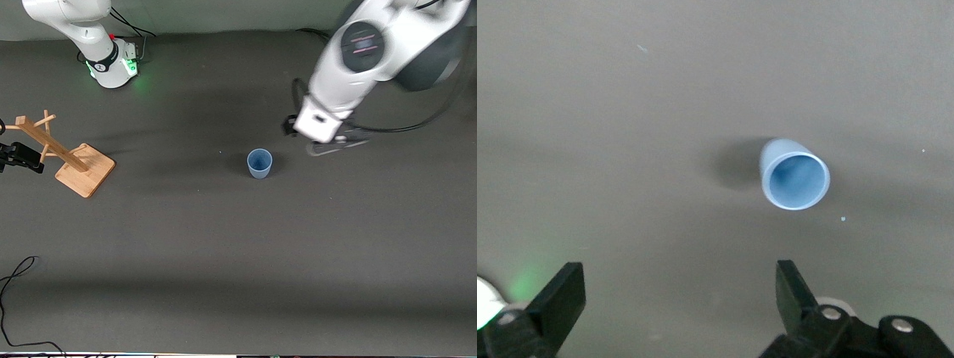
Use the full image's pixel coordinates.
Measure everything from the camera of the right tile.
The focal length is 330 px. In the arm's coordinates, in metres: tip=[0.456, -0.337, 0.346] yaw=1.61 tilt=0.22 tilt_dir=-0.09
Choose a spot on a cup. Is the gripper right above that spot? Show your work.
Cup: pixel (795, 176)
Going straight down, the gripper lands at: (701, 128)
Gap right in the picture: about 0.135 m
Gap up in the picture: about -0.062 m
Picture right, in the arm's axes = (cos(yaw), sin(yaw)) = (cos(1.61), sin(1.61)) = (-0.039, 0.999)
Picture up, in the arm's axes = (-sin(yaw), cos(yaw)) = (-0.999, -0.039)
Move = gap right * picture right + gap up * picture up = 0.135 * (-0.039, 0.999) + (-0.062) * (-0.999, -0.039) = (0.057, 0.137) m
Goal = tip + move = (0.456, -0.337) + (0.057, 0.137) = (0.513, -0.200) m
Distance to move = sqrt(0.057^2 + 0.137^2) = 0.148 m
Lined up (within 0.02 m)? 0.148 >= 0.02, so no
